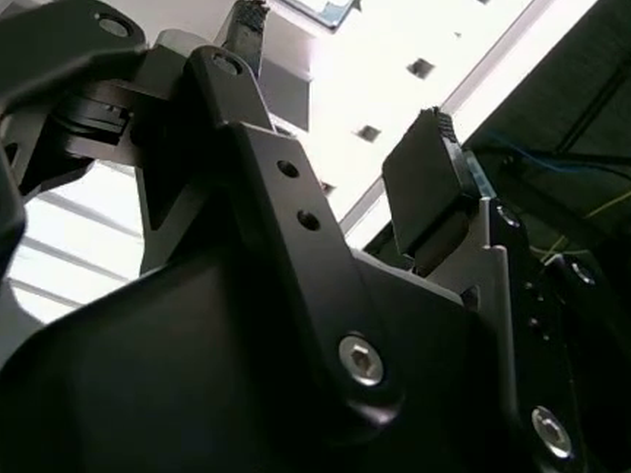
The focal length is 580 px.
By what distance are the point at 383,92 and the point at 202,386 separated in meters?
0.212

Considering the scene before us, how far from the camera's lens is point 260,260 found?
0.263ft

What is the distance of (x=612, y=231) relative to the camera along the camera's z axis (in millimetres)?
1418

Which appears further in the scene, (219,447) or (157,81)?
(157,81)

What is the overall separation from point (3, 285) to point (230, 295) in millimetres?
28

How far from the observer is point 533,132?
1.232 meters

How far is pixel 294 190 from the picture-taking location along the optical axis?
89 millimetres

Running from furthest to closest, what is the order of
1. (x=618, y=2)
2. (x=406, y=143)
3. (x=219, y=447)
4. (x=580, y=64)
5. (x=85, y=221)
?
(x=580, y=64) > (x=618, y=2) > (x=85, y=221) > (x=406, y=143) > (x=219, y=447)

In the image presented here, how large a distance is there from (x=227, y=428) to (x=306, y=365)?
0.037ft

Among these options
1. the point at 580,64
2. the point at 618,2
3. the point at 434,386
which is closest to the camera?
the point at 434,386

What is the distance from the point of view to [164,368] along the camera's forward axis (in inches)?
2.57

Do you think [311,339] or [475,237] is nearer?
[311,339]

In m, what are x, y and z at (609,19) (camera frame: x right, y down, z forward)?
(0.546, -0.402, 1.058)

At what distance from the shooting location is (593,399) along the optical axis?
11.4 centimetres

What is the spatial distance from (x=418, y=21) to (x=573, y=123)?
111.2 centimetres

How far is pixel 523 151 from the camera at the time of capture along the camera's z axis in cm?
121.9

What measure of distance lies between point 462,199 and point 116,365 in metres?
0.093

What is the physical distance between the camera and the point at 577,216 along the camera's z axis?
136.9 cm

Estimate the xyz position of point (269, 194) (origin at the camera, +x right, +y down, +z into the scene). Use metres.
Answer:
(-0.007, -0.006, 0.084)

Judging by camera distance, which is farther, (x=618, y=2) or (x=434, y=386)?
(x=618, y=2)

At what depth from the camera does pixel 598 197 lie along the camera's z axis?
4.403 feet

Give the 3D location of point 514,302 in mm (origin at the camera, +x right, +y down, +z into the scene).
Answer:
(33, 11, 99)

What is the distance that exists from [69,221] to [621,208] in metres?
1.353
